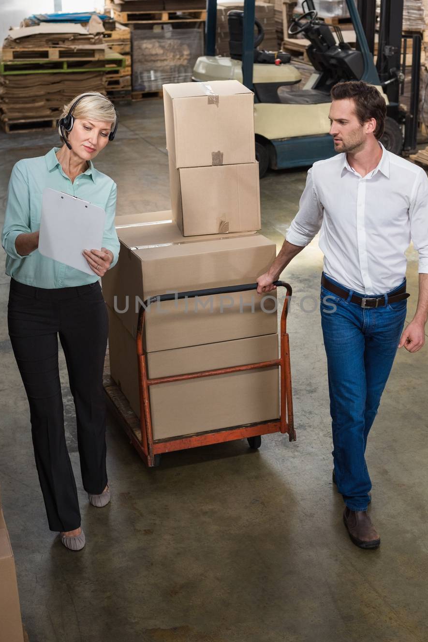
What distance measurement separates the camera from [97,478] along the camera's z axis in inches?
153

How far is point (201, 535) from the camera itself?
379cm

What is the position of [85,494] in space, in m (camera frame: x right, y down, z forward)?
(-0.64, 0.85, 4.10)

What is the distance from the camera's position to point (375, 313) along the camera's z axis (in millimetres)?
3434

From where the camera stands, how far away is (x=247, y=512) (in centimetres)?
394

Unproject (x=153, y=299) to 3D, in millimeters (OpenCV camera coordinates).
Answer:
(-281, -99, 3842)

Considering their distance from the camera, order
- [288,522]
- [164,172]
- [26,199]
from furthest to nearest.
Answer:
[164,172], [288,522], [26,199]

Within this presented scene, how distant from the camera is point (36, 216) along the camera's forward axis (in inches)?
126

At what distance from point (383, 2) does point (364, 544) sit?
7.64 m

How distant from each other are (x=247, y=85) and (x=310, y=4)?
46.3 inches

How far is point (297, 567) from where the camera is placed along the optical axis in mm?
3563

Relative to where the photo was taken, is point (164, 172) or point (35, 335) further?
point (164, 172)

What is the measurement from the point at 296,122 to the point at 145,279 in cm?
600

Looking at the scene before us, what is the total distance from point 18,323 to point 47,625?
1188 millimetres

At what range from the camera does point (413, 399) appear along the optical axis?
4925mm

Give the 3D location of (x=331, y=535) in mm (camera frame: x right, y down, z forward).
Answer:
(530, 973, 3756)

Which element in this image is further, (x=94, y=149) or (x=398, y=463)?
(x=398, y=463)

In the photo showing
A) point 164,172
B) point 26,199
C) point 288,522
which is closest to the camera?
point 26,199

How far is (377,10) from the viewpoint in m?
12.7

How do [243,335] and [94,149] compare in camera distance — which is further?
[243,335]

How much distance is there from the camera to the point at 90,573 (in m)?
3.55

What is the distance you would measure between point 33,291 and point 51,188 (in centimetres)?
42

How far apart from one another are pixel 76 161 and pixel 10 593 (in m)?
1.60
